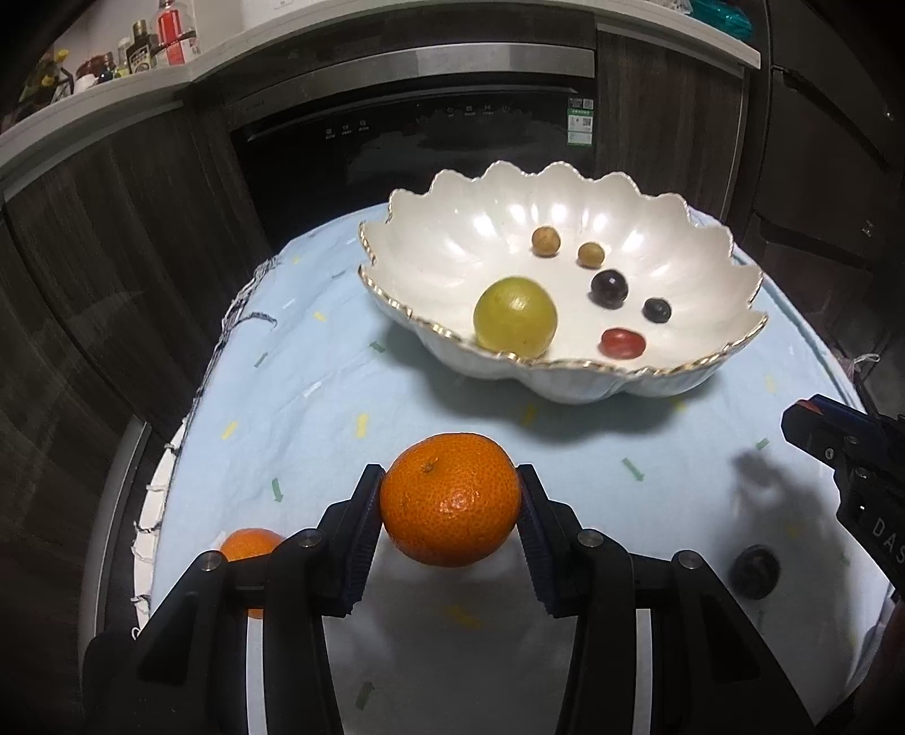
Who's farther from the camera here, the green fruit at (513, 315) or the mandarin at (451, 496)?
green fruit
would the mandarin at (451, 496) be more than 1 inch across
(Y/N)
Y
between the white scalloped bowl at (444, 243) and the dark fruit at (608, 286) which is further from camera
white scalloped bowl
